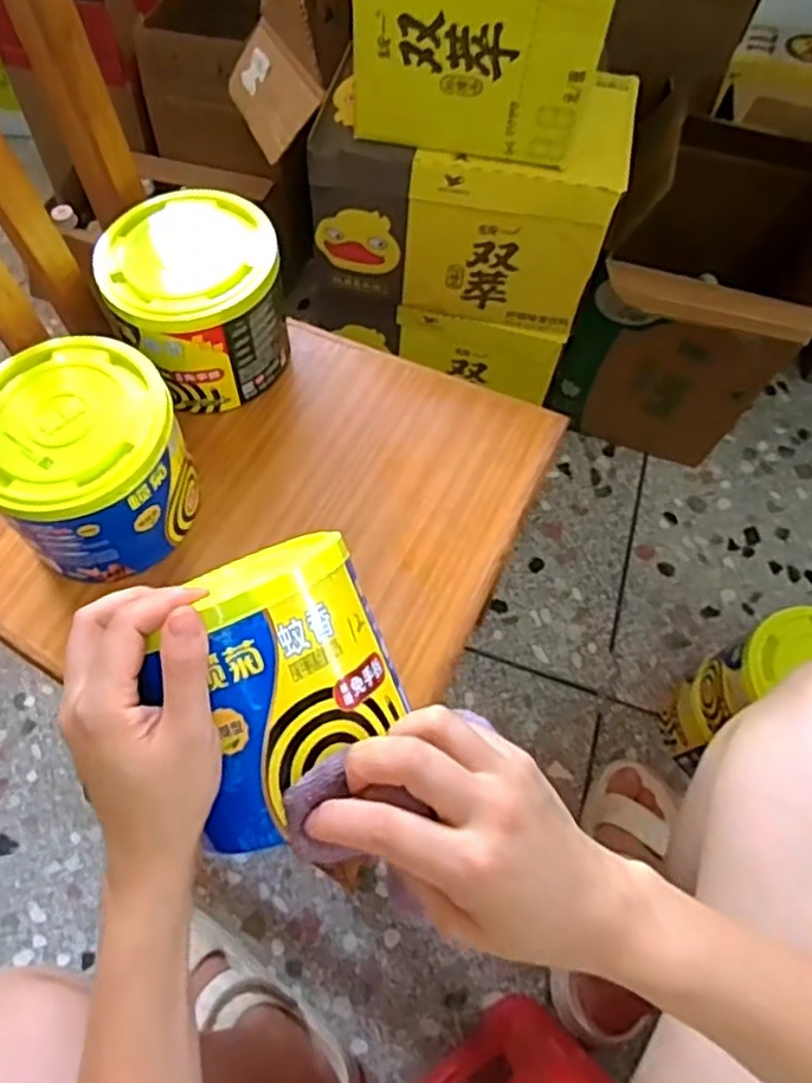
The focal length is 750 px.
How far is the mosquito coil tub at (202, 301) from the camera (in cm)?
59.4
